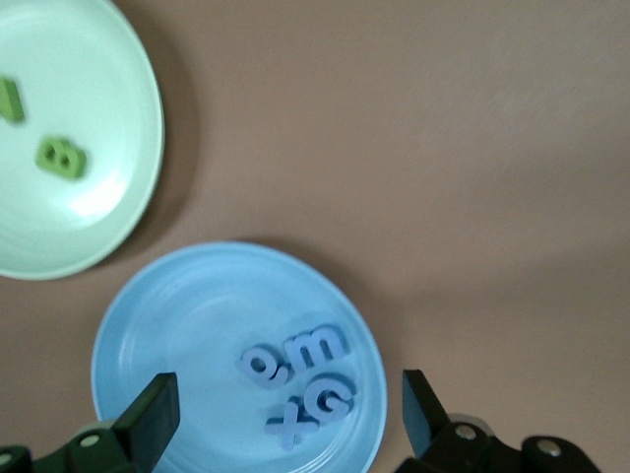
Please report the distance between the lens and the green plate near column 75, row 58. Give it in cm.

It's roughly 25.9 centimetres from the lens.

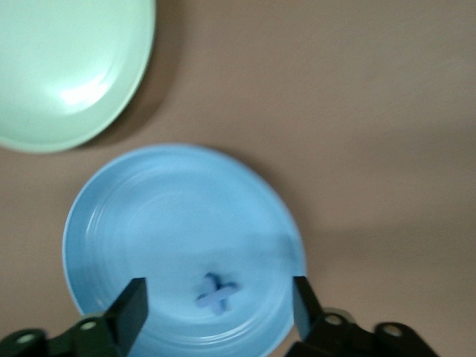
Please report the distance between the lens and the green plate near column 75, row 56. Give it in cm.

It's roughly 23.2 centimetres from the lens.

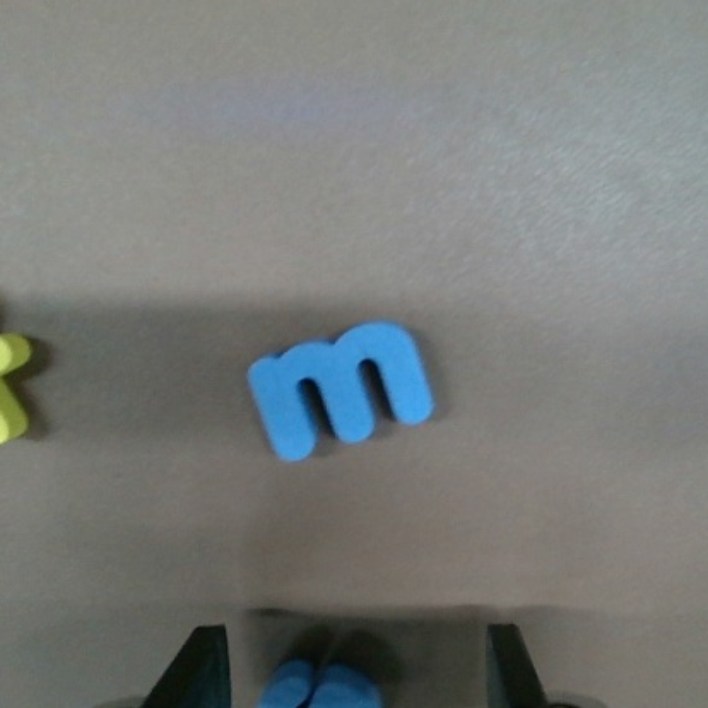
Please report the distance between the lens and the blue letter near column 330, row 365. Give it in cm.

It's roughly 14.4 centimetres from the lens.

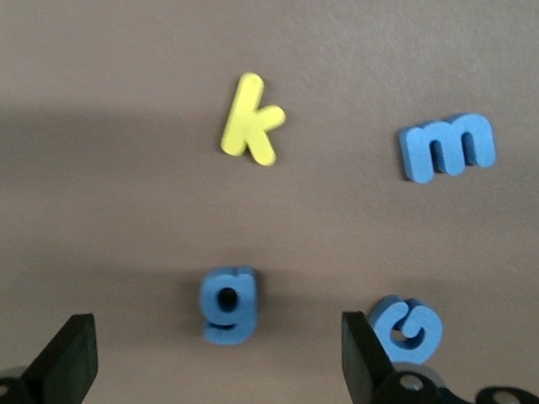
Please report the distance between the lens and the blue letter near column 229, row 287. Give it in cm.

It's roughly 19.7 centimetres from the lens.

